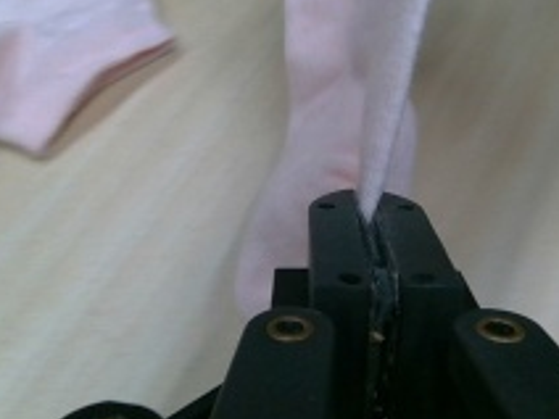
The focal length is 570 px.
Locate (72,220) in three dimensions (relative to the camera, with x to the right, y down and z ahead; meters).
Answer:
(-0.063, 0.003, 0.178)

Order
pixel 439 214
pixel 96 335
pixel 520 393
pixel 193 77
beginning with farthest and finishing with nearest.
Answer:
pixel 193 77 → pixel 439 214 → pixel 96 335 → pixel 520 393

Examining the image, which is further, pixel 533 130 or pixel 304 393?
pixel 533 130

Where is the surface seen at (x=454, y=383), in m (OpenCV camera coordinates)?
(0.022, 0.022, 0.071)

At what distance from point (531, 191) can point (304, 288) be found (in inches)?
4.89

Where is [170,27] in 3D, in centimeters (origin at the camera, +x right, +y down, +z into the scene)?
(-4.1, -6.9, 22.1)

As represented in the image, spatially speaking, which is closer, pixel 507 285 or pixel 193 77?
pixel 507 285

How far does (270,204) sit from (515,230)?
3.05 inches

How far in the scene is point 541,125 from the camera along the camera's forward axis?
0.199 m

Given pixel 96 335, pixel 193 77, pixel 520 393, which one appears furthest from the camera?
pixel 193 77

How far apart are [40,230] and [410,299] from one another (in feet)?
0.434

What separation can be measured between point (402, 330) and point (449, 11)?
18.6 cm

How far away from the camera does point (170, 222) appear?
178 millimetres

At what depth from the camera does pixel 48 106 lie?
199 millimetres

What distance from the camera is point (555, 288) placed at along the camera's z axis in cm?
16.6

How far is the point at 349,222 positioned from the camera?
101mm

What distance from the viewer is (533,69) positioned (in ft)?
0.697

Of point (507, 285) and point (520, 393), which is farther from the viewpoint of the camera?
point (507, 285)

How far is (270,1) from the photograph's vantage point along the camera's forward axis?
9.04 inches

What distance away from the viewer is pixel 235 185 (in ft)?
0.605

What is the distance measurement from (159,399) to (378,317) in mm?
89

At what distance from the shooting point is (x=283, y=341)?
7.0cm

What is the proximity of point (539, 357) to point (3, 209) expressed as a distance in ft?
0.533
